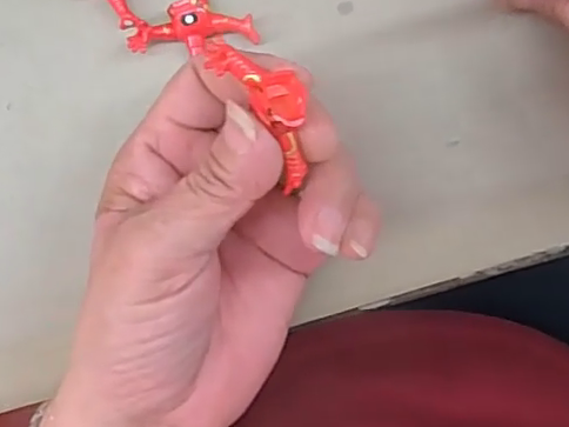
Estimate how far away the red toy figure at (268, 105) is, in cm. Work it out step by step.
Opposite edges: (211, 40), (303, 185)
True size ~ 4.9 cm
Size in the image = sqrt((303 - 211)**2 + (185 - 40)**2) = 172 px
Focal length ~ 660 px
Distance = focal length * true size / size in the image = 660 * 4.9 / 172 = 18.8 cm
